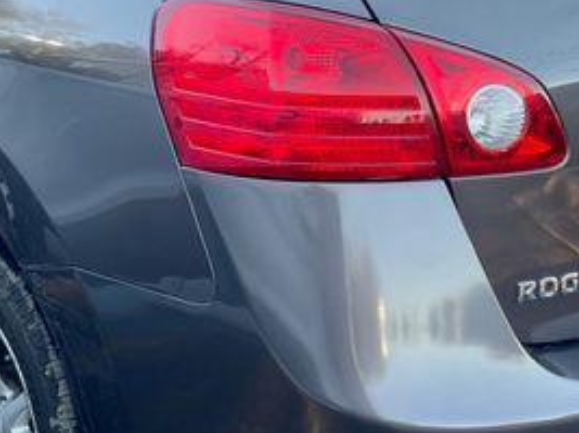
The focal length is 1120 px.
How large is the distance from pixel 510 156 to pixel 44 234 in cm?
83

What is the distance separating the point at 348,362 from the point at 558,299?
1.26ft

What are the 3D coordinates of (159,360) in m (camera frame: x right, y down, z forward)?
(-0.21, 0.23, 1.86)

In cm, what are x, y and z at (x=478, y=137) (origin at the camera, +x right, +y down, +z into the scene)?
(29, -12, 172)

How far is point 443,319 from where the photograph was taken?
1.71 meters

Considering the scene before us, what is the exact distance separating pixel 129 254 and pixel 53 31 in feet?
1.47

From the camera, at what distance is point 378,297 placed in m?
1.67

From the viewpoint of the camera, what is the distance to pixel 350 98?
170cm

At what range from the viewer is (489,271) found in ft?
5.73

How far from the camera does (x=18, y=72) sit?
2.06m

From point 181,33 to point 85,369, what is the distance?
629mm

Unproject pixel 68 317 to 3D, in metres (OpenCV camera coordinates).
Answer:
(-0.39, 0.18, 2.01)

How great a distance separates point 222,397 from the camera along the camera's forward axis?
1803 millimetres

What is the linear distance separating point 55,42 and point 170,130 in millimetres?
352

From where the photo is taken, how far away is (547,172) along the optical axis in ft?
5.86

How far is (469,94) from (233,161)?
1.23 ft

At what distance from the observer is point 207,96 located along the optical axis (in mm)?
1749

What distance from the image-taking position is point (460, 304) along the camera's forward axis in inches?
67.8
